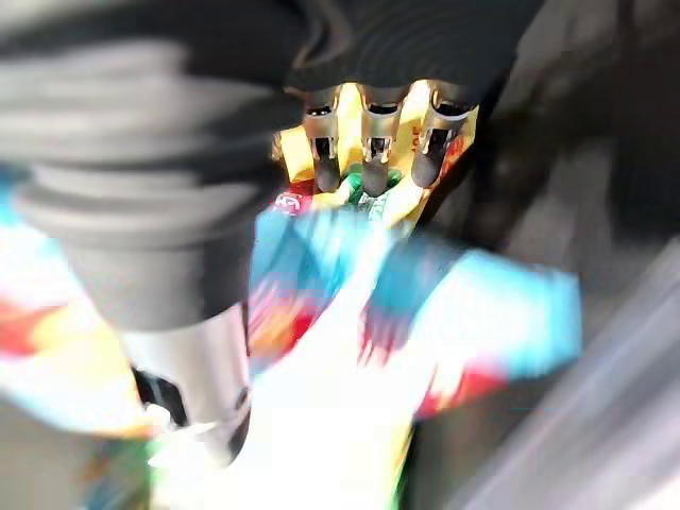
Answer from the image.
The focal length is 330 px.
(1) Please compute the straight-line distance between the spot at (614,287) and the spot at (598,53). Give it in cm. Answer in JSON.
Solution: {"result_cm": 10.0}
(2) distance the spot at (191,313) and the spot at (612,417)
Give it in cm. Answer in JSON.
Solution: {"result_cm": 12.8}
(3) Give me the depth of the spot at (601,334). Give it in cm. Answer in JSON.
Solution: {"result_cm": 11.3}
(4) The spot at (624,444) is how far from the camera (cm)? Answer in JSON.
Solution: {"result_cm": 10.1}
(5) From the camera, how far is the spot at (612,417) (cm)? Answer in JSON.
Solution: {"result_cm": 10.5}
